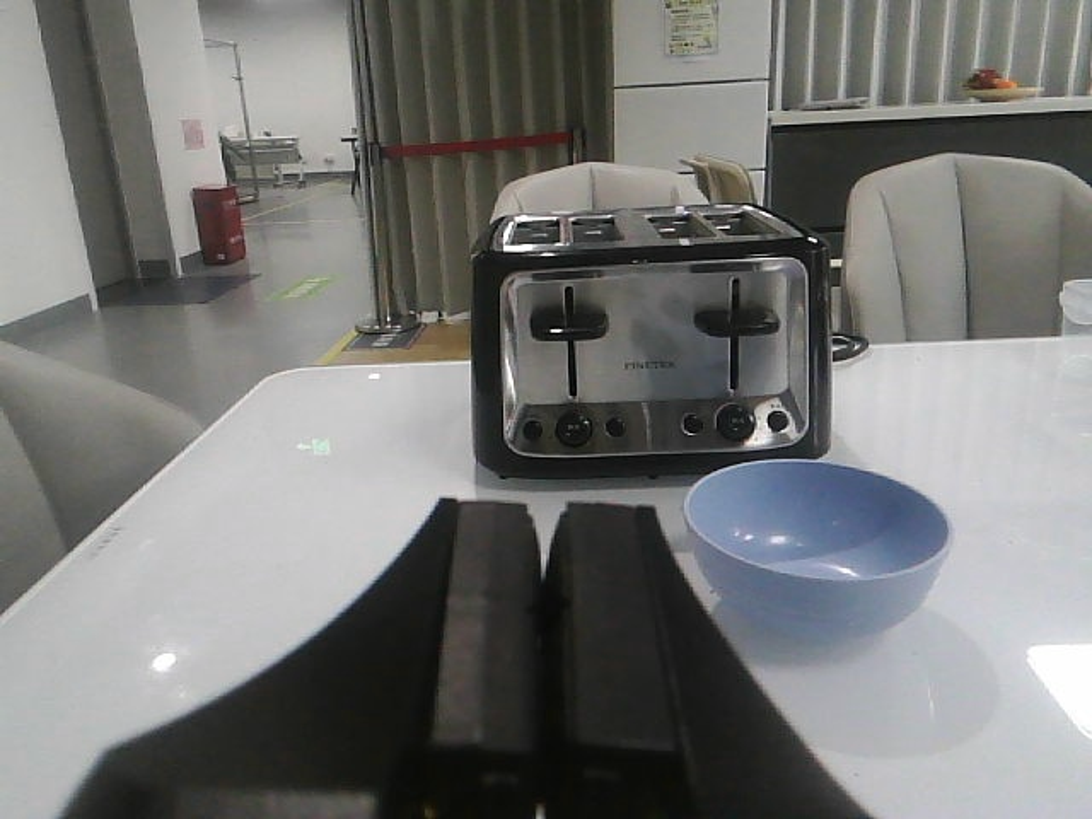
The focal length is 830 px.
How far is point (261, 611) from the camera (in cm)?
48.2
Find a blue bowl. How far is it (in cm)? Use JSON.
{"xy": [821, 550], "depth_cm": 49.3}
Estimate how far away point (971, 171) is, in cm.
138.7
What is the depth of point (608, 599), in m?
0.09
